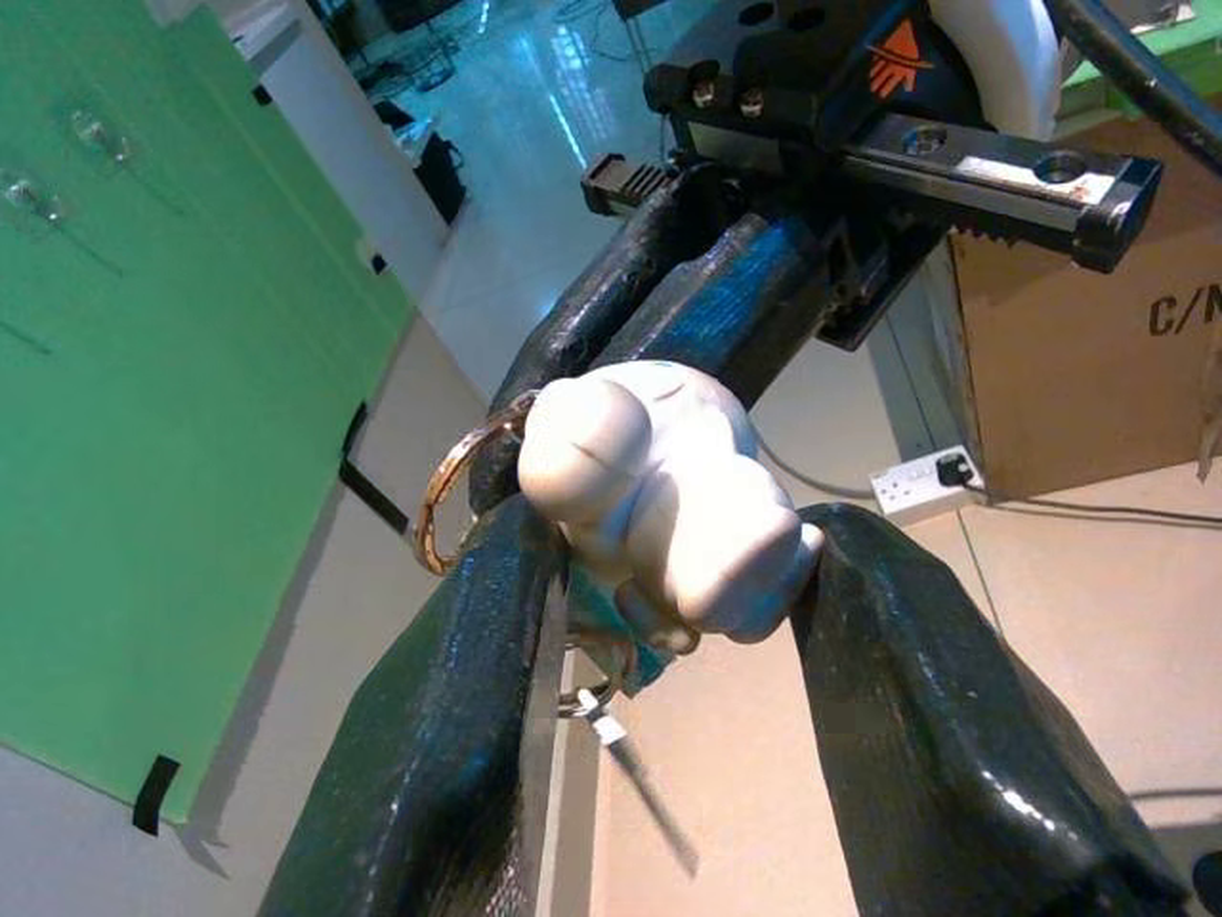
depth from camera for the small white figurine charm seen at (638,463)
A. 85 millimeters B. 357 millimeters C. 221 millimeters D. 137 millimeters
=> A.
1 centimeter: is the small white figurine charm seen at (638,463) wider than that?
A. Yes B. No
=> A.
